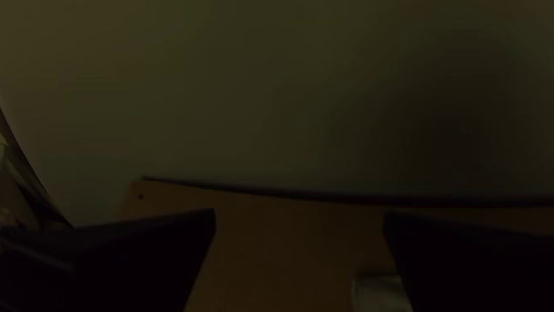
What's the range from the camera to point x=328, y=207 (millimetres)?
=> about 330 millimetres
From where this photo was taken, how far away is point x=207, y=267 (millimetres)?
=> about 285 millimetres
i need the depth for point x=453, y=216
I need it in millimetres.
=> about 305 millimetres
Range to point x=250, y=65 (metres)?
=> about 0.253 metres
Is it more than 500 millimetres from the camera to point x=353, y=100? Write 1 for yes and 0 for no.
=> 0
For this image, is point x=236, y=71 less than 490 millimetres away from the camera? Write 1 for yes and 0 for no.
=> 1
